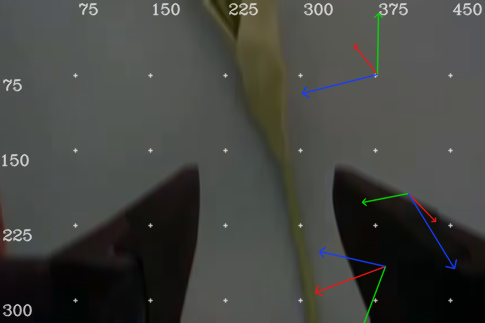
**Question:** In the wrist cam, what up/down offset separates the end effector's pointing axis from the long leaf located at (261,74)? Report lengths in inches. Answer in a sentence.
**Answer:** Moving 0.8 inches up aligns it.

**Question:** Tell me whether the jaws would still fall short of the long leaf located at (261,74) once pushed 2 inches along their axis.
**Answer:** yes

